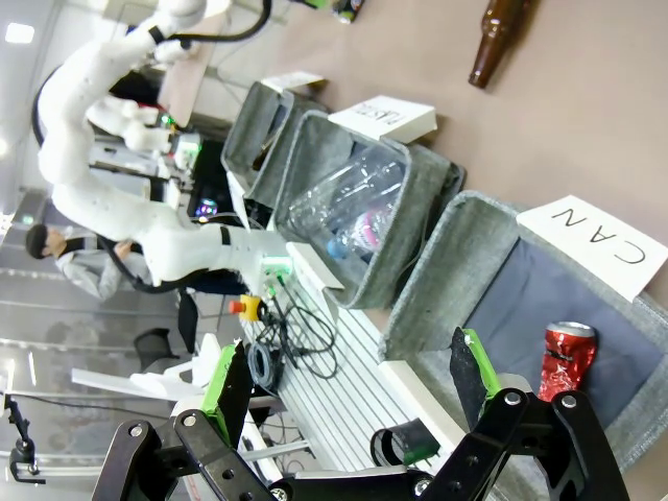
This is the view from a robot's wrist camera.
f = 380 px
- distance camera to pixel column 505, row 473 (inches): 13
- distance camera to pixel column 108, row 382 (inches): 32
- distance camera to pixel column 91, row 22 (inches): 122
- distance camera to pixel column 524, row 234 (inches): 15
